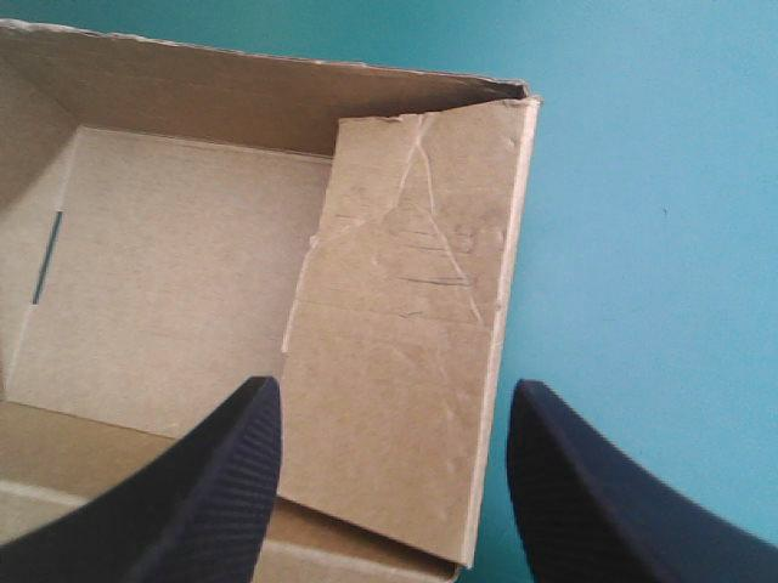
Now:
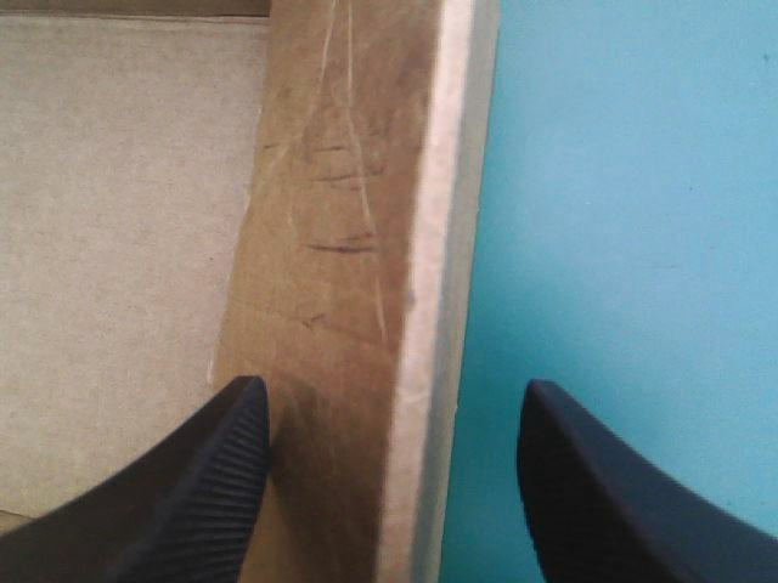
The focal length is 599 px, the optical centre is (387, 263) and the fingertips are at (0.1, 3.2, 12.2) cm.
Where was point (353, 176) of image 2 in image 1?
[441, 250]
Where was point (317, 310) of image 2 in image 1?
[415, 310]
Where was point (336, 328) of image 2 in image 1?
[435, 318]
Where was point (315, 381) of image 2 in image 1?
[420, 342]
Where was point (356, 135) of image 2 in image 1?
[441, 231]
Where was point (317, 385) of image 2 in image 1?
[423, 343]
